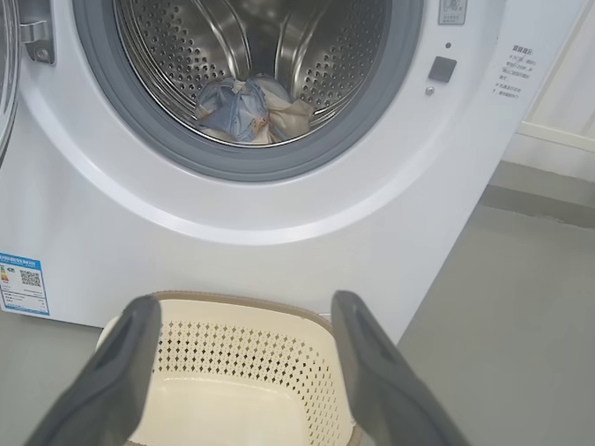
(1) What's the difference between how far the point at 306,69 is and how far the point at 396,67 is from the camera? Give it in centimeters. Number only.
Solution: 29.6
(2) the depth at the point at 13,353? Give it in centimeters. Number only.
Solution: 52.0
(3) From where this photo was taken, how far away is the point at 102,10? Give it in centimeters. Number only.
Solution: 36.6
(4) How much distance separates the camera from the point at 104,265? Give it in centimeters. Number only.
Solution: 50.4
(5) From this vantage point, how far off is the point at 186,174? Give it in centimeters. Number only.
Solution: 46.1
